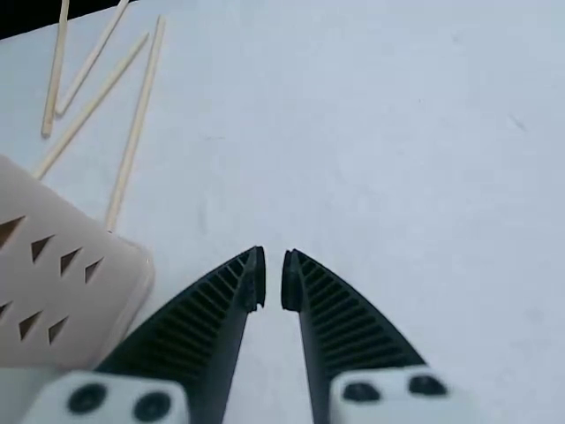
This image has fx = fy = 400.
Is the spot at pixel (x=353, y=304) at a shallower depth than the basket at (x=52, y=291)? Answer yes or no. Yes.
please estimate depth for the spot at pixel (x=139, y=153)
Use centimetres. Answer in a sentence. The distance from the camera to the spot at pixel (x=139, y=153) is 26.7 centimetres.
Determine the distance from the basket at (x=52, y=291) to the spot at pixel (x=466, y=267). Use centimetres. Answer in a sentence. Between the basket at (x=52, y=291) and the spot at pixel (x=466, y=267), the distance is 18.7 centimetres.
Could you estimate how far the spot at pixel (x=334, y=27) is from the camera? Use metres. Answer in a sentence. The camera is separated from the spot at pixel (x=334, y=27) by 0.302 metres.
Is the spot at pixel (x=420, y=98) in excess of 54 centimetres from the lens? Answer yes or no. No.
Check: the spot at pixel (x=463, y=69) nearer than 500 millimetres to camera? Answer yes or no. Yes.
